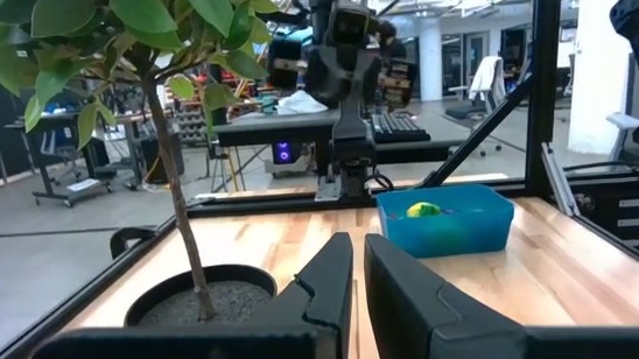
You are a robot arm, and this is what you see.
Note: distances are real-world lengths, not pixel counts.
Prompt: For the log: distance between the point at [479, 294] and the point at [381, 119]?
Response: 1435mm

Prompt: For the log: distance between the point at [485, 37] and the point at [634, 276]?
Response: 4425mm

Prompt: For the log: distance between the point at [534, 262] and the point at [458, 315]?
Response: 648mm

Prompt: does the point at [534, 262] sit further than 500mm away from the lens
(yes/no)
Response: yes

Prompt: How much distance separates the camera from the point at [634, 276]?
Response: 540mm

